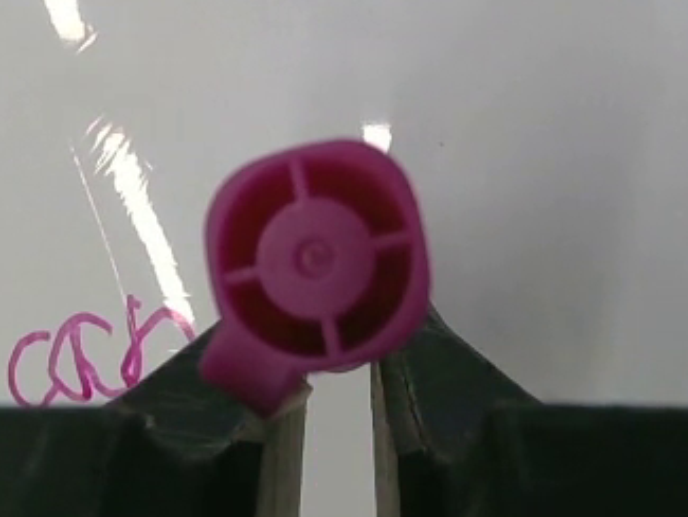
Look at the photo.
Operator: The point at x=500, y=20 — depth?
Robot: 17.0 cm.
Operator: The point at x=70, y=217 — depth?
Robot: 21.2 cm.
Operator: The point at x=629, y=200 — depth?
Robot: 17.5 cm.
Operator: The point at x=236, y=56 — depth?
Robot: 18.7 cm.
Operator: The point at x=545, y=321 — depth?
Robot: 18.6 cm.
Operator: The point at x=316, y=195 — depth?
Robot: 6.7 cm.
